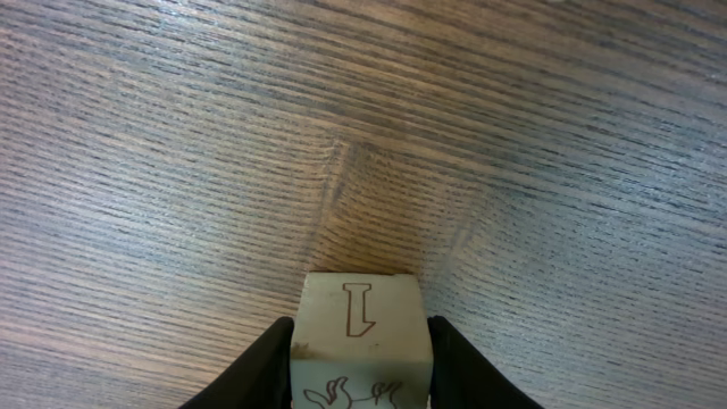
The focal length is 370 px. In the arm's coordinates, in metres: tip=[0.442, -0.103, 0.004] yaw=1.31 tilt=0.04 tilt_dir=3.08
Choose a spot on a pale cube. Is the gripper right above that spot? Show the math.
Pale cube: at (362, 330)
Going straight down, the gripper lands at: (361, 335)
Offset right in the picture ≈ 0.000 m
Offset up in the picture ≈ 0.010 m
Picture right, in the arm's axes = (cos(yaw), sin(yaw)) = (cos(1.31), sin(1.31)) = (0.258, 0.966)
Picture up, in the arm's axes = (-sin(yaw), cos(yaw)) = (-0.966, 0.258)
Move = offset right · picture right + offset up · picture up = 0.000 · (0.258, 0.966) + 0.010 · (-0.966, 0.258) = (-0.010, 0.003) m
Goal = tip + move = (0.442, -0.103) + (-0.010, 0.003) = (0.432, -0.100) m
Length of the move = √((-0.010)² + 0.003²) = 0.010 m
Lined up (within 0.02 m)? 0.010 < 0.02, so yes
